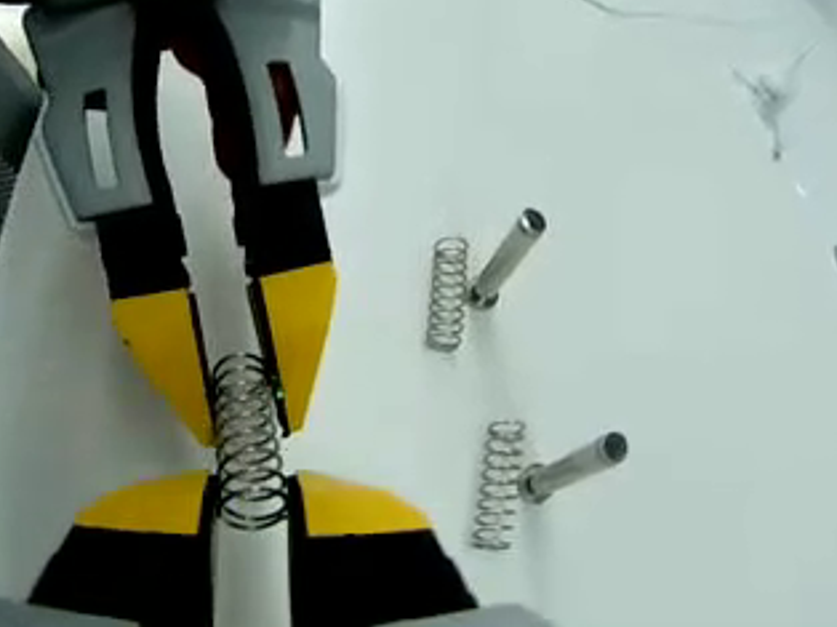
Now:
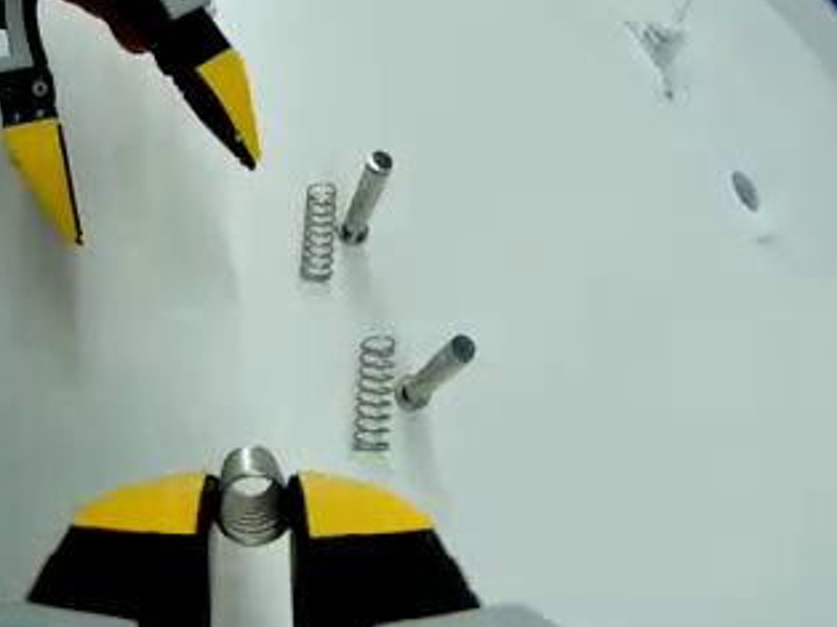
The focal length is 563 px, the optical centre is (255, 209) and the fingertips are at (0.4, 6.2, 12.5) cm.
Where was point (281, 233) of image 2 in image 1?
[406, 292]
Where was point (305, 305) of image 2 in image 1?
[428, 377]
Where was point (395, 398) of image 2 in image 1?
[519, 491]
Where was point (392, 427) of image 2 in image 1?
[514, 525]
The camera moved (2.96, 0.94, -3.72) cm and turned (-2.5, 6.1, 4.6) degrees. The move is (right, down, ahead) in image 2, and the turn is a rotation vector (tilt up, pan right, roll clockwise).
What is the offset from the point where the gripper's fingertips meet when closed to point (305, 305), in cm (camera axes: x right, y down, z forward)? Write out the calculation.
Same point in image 1: (428, 377)
Lens distortion: too large to triangulate
Depth ≈ 26.6 cm
Right of the camera = (x − centre x) × depth / focal length = (305 − 255) × 26.6 / 563 = 2.4 cm
Down from the camera = (y − centre y) × depth / focal length = (305 − 209) × 26.6 / 563 = 4.5 cm
Offset = (right, down, depth) − fingertips = (2.4, 4.5, 26.6) − (0.4, 6.2, 12.5) = (2.0, -1.7, 14.1) cm
Between the fingers? no
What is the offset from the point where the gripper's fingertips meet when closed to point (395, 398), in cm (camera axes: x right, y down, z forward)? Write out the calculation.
Same point in image 1: (519, 491)
Lens distortion: too large to triangulate
Depth ≈ 24.2 cm
Right of the camera ≈ 6.4 cm
Down from the camera ≈ 8.7 cm
Offset = (right, down, depth) − fingertips = (6.4, 8.7, 24.2) − (0.4, 6.2, 12.5) = (6.0, 2.5, 11.7) cm
Between the fingers? no
